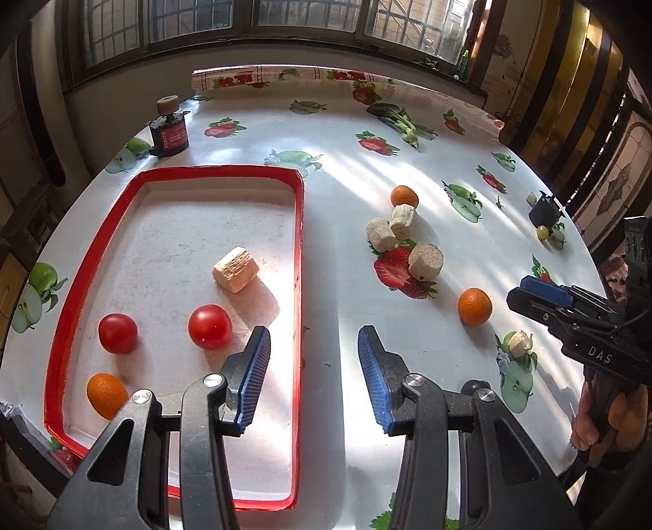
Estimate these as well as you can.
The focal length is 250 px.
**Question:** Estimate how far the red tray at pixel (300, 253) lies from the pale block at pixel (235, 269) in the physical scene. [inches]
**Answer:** 2.0

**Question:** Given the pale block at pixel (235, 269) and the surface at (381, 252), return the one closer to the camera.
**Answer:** pale block at pixel (235, 269)

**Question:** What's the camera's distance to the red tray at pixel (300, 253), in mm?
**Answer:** 197

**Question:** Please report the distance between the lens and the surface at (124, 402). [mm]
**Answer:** 116

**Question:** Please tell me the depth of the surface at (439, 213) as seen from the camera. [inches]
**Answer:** 11.7

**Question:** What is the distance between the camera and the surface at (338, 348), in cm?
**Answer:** 18.4

